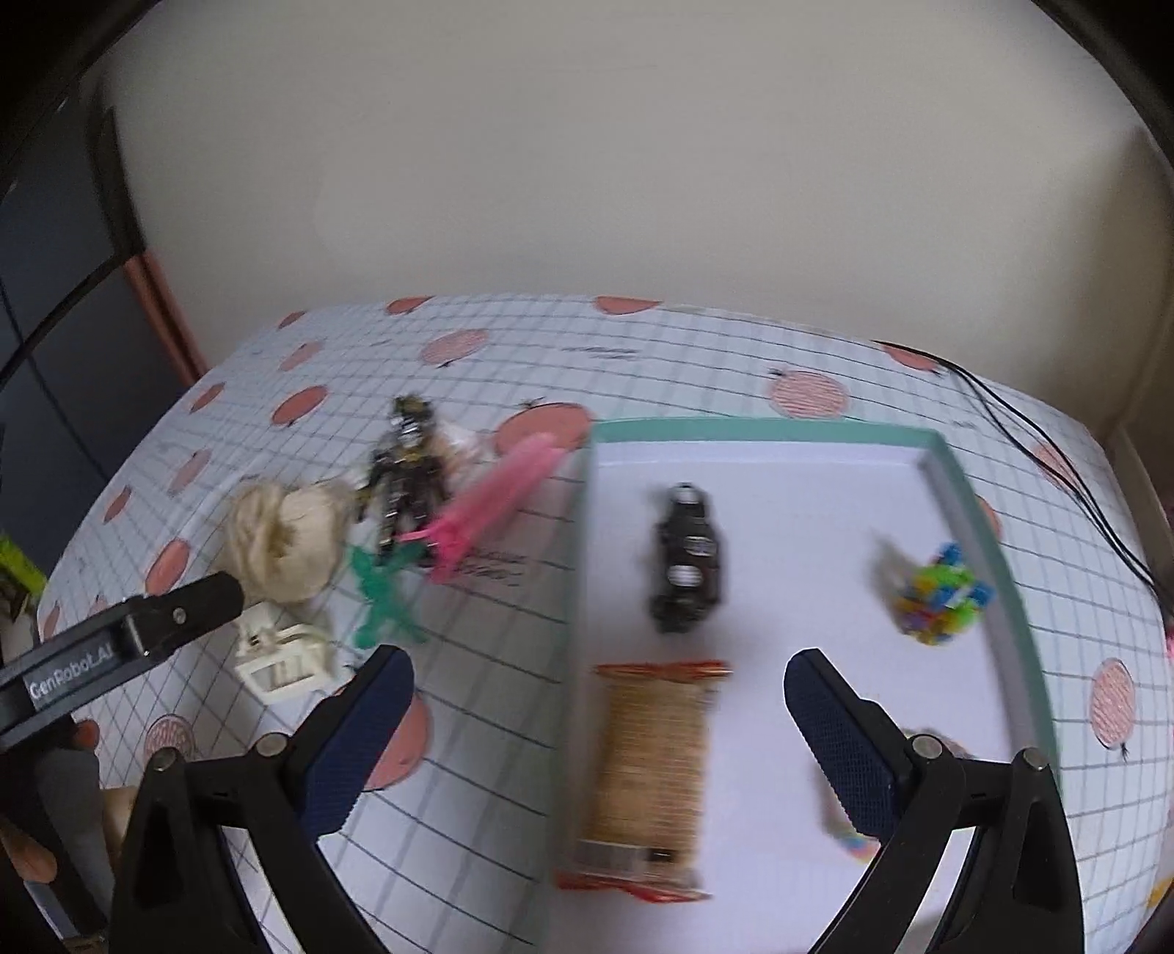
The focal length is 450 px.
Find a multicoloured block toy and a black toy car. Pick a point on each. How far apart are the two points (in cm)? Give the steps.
Multicoloured block toy: at (943, 597), depth ≈ 15.1 cm
Black toy car: at (690, 555), depth ≈ 19.0 cm
Offset across the image ≈ 11.2 cm
Depth offset = 19.0 − 15.1 = 3.9 cm
Total distance = √(offset across the image² + depth offset²) = √(11.2² + 3.9²) = 11.9 cm
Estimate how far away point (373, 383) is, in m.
0.39
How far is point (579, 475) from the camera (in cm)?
27.4
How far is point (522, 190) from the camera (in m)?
0.41
